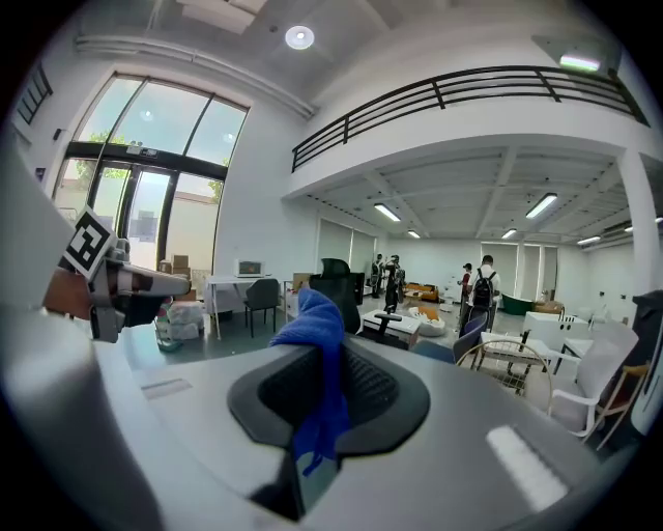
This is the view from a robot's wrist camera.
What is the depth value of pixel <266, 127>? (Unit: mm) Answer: It's 2643 millimeters away.
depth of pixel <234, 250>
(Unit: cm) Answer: Roughly 262.3 centimeters.
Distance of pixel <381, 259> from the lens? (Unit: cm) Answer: Somewhere near 539.8 centimeters.
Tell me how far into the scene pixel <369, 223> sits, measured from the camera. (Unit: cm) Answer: I'd say 559.3 centimeters.
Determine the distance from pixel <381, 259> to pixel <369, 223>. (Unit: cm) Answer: roughly 140.9 centimeters
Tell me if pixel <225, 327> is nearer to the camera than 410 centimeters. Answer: Yes.
